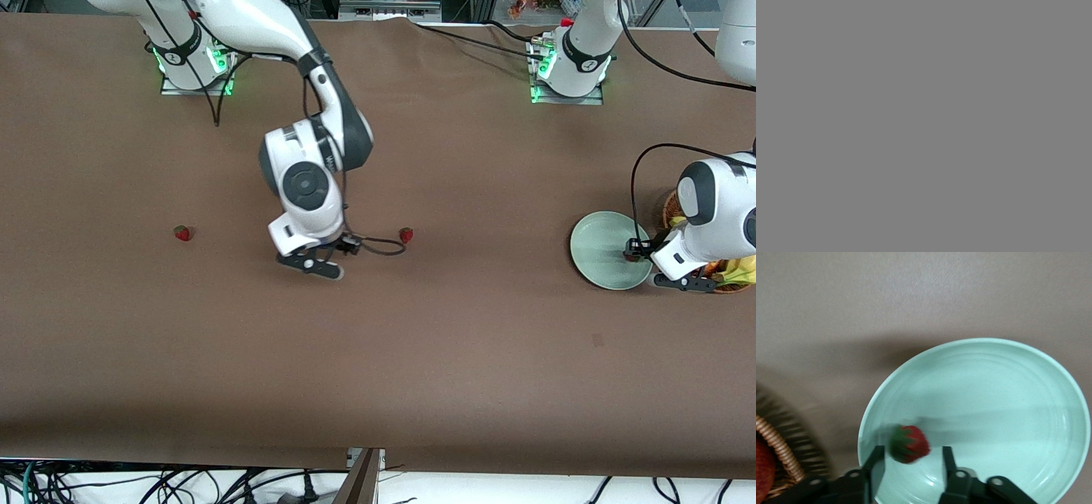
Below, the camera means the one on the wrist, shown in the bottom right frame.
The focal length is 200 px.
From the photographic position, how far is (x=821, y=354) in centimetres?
17.1

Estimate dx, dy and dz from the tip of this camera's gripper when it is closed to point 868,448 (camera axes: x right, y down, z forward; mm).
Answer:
(-39, -3, 11)

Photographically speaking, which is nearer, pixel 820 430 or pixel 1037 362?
pixel 1037 362

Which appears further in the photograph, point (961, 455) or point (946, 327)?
point (961, 455)

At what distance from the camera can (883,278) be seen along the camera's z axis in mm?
155

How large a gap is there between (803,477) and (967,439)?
5.74 inches

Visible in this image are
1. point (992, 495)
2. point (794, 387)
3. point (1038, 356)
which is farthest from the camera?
point (794, 387)

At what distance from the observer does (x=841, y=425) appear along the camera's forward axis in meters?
0.190

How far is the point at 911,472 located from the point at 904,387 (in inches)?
3.47

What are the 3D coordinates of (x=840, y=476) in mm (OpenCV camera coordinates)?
(-88, 98, 208)

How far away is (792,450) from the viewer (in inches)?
7.69

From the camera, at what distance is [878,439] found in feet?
0.590

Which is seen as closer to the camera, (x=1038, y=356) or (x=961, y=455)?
(x=1038, y=356)

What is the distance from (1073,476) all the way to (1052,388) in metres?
0.087

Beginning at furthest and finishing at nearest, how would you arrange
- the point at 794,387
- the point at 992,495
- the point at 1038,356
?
the point at 794,387, the point at 1038,356, the point at 992,495

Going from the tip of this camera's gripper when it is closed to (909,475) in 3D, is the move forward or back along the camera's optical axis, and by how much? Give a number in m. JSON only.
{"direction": "forward", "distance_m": 0.033}

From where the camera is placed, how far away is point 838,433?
0.193 metres

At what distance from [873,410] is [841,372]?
0.045 meters

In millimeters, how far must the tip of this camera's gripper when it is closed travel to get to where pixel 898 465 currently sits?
36

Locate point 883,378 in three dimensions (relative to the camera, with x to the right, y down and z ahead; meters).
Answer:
(-0.037, -0.001, 0.178)

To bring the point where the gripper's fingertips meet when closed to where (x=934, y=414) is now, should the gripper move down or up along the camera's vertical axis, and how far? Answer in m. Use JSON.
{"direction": "up", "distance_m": 0.032}

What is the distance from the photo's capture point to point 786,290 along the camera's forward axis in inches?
6.14

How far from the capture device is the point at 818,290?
157mm

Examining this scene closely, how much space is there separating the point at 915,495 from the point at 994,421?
10.7 cm

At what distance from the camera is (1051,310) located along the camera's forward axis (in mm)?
164

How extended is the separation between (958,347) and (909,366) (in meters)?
0.039

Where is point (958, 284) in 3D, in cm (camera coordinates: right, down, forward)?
(2.6, -7.4, 15.7)
